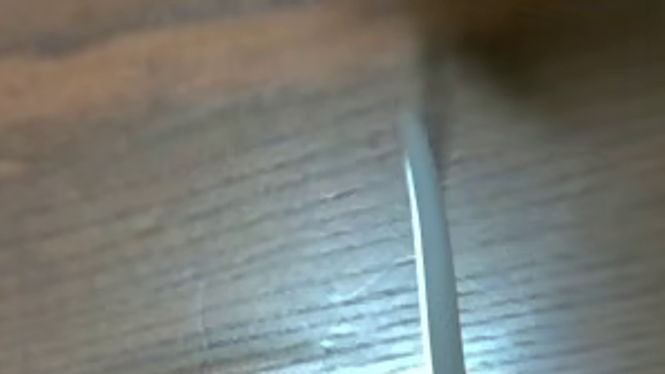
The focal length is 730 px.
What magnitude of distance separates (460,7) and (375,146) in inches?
1.28

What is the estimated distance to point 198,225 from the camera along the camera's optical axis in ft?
0.54

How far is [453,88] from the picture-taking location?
0.482 ft

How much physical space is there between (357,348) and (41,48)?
0.09m

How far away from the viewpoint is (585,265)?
149 millimetres

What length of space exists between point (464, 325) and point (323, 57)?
0.212 feet

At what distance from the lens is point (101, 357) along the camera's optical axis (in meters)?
0.18

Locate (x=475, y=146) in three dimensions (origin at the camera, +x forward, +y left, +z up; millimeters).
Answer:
(149, -30, 8)

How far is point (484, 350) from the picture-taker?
0.16m

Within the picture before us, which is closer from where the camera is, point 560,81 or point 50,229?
point 560,81

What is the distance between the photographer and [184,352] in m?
0.17

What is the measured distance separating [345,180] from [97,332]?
0.232 feet

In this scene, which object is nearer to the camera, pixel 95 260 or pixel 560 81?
pixel 560 81

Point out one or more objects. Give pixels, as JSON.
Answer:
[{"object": "white cable", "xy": [435, 287]}]

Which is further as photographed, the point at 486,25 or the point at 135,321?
the point at 135,321

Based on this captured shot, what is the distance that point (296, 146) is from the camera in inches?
6.17

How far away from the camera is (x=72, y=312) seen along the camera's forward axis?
0.18 meters

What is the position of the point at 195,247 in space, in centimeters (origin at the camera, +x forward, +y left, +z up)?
(16.7, 2.9, -1.4)
